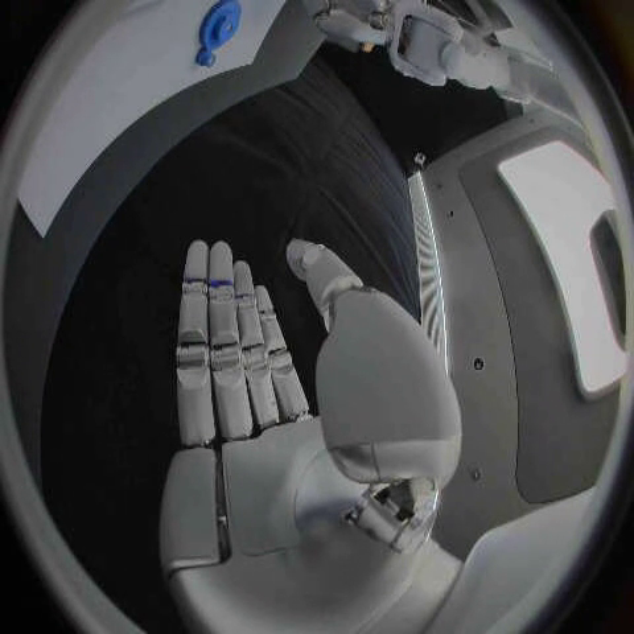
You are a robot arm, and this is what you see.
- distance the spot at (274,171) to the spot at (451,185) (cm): 218.4
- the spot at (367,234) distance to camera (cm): 103.3
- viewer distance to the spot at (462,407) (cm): 99.1
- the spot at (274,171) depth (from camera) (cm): 66.5
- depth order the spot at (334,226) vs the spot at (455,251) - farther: spot at (455,251)
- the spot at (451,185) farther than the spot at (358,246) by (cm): 60.9
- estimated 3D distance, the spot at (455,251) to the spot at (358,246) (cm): 124.8
